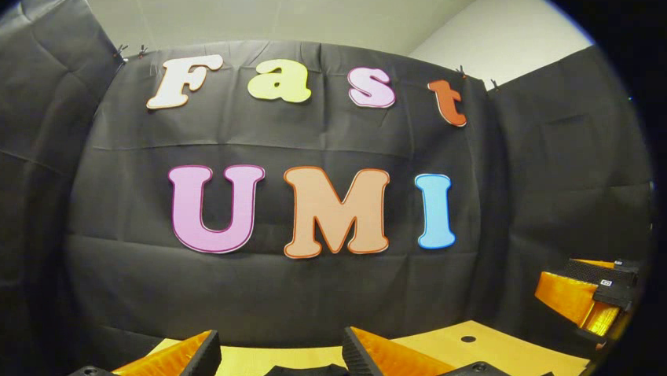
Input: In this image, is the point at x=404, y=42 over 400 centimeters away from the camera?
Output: nope
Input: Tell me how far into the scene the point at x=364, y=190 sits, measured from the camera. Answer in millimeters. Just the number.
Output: 740
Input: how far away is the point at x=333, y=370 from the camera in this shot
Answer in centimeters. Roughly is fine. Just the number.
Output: 43
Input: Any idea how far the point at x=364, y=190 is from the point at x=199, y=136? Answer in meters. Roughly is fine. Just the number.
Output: 0.55
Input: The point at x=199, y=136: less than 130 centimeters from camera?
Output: yep
